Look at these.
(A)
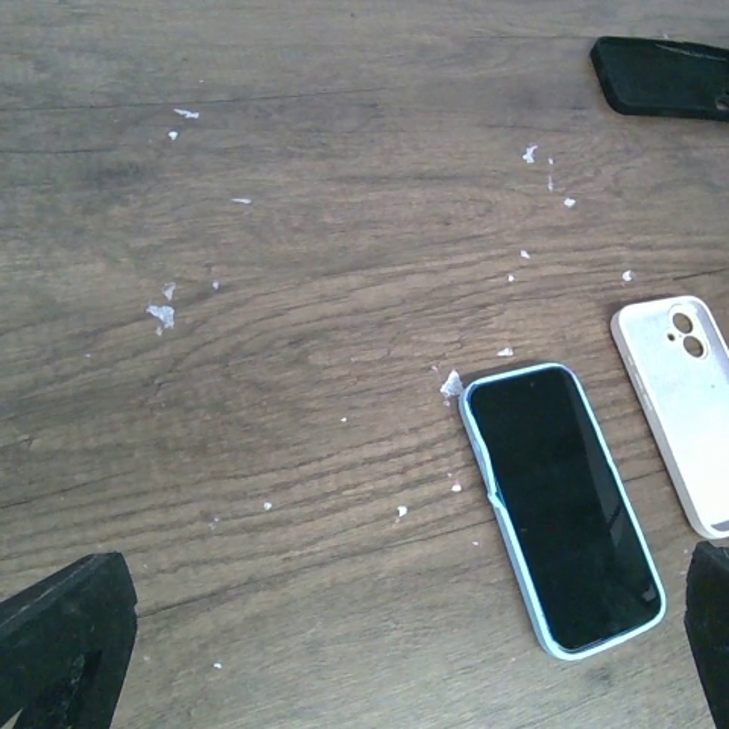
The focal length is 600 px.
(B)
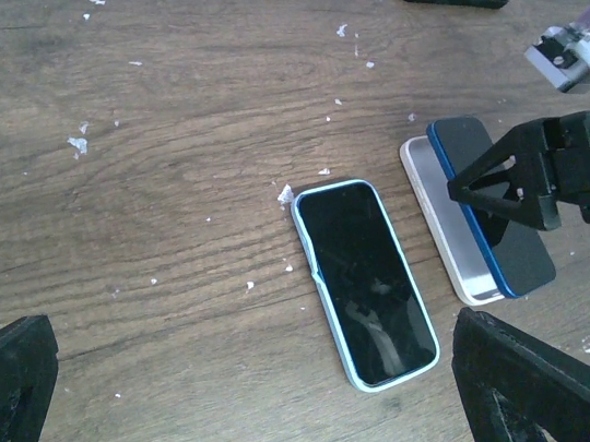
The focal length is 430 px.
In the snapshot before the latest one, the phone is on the right.
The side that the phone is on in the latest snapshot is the right.
